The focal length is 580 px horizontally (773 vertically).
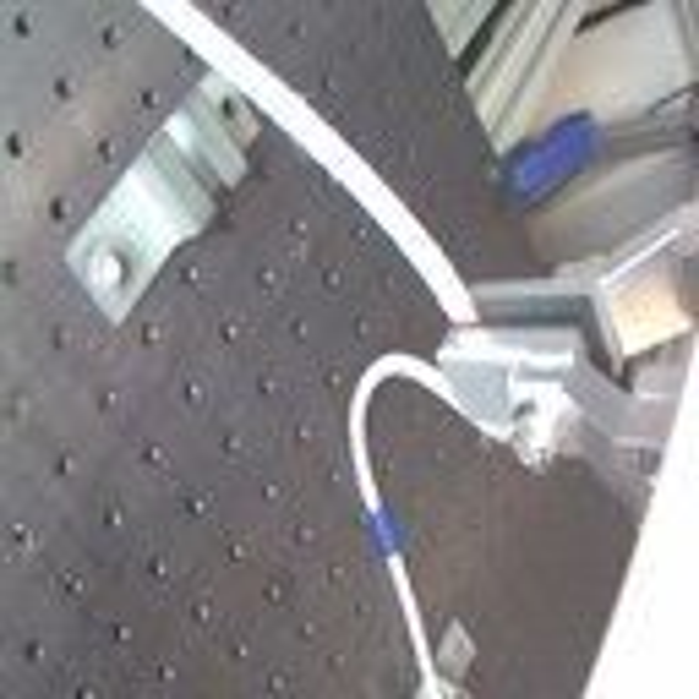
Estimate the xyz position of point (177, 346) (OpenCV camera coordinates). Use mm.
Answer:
(-68, -2, 227)

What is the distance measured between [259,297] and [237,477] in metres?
0.059

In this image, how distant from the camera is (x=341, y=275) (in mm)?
277

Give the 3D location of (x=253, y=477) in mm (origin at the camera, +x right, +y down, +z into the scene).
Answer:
(-40, 41, 249)

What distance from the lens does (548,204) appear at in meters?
0.935

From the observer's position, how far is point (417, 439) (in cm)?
31.0

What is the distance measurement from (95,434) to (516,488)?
265 millimetres

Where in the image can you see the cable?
[357,423]

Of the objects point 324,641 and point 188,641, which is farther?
point 324,641

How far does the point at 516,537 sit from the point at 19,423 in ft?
0.995

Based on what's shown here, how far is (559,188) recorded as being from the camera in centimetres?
89.5

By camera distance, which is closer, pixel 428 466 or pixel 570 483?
pixel 428 466

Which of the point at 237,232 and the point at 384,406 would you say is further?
the point at 384,406

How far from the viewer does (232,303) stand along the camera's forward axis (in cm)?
24.1

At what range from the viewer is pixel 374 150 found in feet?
0.946

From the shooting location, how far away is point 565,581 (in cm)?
41.4

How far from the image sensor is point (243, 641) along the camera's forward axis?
246mm

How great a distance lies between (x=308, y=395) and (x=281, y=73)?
11.2 centimetres
